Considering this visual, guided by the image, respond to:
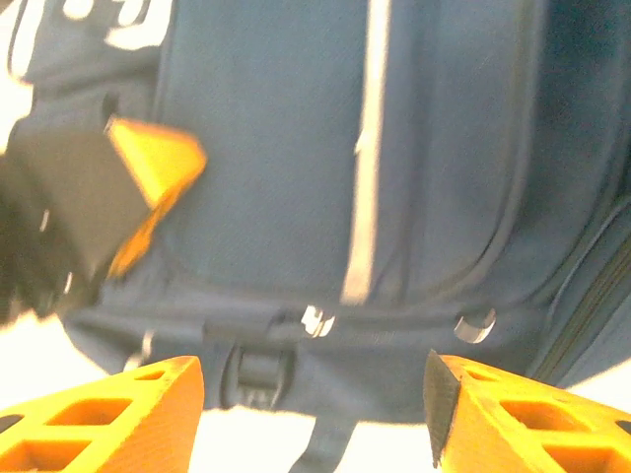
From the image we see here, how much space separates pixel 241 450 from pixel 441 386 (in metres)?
0.226

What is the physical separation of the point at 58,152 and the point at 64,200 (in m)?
0.019

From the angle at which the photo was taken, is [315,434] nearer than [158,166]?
No

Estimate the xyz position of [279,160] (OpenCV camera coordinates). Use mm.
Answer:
(-15, -32, 168)

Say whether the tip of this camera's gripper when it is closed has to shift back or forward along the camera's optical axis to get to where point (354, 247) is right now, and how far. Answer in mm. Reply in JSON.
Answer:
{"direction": "forward", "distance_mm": 63}

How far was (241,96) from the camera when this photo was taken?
6.92 inches

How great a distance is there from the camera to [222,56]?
18.0 centimetres

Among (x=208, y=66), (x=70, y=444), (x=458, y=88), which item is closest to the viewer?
(x=70, y=444)

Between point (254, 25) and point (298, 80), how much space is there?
36mm

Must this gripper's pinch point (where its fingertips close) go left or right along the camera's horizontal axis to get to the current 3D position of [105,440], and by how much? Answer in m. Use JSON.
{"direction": "left", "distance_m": 0.032}

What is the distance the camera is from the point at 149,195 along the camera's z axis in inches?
6.07

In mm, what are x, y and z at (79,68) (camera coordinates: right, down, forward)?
(-150, -106, 246)

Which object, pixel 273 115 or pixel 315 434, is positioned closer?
pixel 273 115

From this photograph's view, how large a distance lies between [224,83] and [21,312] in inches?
4.98

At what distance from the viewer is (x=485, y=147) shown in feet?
0.443

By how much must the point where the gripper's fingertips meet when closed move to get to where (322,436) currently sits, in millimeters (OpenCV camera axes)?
(5, 87, 137)

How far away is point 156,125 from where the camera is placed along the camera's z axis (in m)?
0.201

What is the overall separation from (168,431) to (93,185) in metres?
0.111

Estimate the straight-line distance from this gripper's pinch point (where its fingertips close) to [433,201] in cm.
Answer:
8.1

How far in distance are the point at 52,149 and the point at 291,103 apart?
3.74 inches

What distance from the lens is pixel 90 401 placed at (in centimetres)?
7.1

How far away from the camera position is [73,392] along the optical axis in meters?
0.072

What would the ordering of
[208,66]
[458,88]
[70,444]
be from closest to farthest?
[70,444] < [458,88] < [208,66]

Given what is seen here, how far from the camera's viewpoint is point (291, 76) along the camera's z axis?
163 millimetres

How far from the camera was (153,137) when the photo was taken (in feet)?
0.541

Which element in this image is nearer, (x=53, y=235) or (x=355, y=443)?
(x=53, y=235)

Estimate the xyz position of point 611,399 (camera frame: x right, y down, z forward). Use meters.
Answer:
(0.125, 0.069, 0.161)
